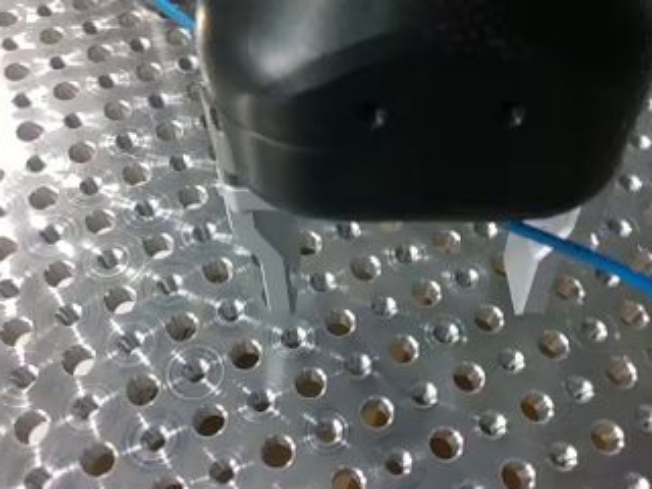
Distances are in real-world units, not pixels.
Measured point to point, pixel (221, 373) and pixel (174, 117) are 9 cm apart.
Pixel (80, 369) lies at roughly 17 cm from the camera.
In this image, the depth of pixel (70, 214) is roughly 20 cm.
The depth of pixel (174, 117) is 22 cm.
